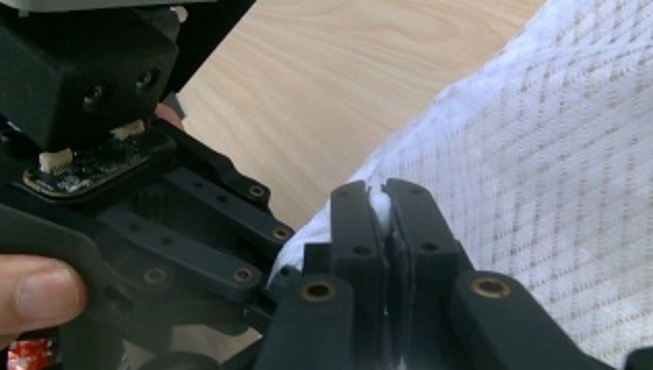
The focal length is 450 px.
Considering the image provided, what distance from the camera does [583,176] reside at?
150 millimetres

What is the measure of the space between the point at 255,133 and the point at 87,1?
0.193m

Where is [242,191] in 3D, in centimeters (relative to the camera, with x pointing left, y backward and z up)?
(2.6, -14.3, -0.2)

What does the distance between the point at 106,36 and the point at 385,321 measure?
102 millimetres

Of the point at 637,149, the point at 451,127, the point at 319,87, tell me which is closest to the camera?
the point at 637,149

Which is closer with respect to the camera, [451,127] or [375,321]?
[375,321]

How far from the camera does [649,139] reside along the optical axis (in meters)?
0.141

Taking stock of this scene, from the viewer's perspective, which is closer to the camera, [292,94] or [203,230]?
[203,230]

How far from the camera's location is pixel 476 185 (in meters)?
0.168

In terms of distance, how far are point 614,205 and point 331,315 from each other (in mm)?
123

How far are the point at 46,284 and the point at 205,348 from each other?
14.1cm

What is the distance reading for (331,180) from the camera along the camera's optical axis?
0.772ft

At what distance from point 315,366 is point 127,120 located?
0.368 feet

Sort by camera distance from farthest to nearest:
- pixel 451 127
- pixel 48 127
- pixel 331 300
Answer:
1. pixel 451 127
2. pixel 48 127
3. pixel 331 300

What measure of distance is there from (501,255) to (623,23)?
0.090 meters

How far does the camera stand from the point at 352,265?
75 mm

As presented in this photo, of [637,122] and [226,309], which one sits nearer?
[226,309]

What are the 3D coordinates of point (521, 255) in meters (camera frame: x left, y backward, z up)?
(-0.068, -0.155, -0.025)

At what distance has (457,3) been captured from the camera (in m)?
0.243

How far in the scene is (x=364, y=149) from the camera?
0.762 ft

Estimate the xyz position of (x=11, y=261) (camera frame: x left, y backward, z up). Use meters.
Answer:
(0.076, -0.109, -0.019)

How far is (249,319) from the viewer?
110 mm

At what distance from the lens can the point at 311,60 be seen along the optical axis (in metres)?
0.299
